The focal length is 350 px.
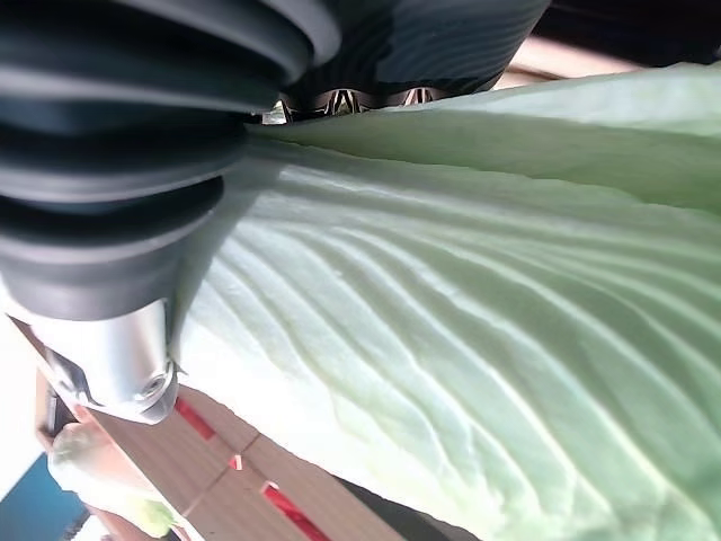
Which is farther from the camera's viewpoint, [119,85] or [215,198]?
[215,198]

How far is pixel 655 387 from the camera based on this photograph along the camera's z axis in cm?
6.0

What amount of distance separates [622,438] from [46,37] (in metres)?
0.097

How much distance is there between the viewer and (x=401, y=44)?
0.076 meters

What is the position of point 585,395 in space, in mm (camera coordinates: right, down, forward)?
(43, 19, 63)

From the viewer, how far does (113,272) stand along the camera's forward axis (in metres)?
0.064

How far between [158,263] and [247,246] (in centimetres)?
1.8

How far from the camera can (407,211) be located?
0.075 metres

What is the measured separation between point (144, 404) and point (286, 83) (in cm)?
8.5

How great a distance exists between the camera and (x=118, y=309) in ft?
0.235

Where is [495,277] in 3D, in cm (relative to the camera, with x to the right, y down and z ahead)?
(3.1, -0.2, 7.2)

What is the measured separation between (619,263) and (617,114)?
0.104 feet

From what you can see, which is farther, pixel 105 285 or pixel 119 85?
pixel 105 285

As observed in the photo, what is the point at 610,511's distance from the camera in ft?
0.207

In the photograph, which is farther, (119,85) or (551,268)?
(551,268)

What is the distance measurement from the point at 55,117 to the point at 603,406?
0.091 meters

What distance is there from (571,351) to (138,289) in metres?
0.083

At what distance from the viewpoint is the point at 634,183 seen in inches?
3.05

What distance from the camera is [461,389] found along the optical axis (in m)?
0.069

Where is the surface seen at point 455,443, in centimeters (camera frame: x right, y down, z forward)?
(2.2, 3.1, 7.0)

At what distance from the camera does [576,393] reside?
0.209ft
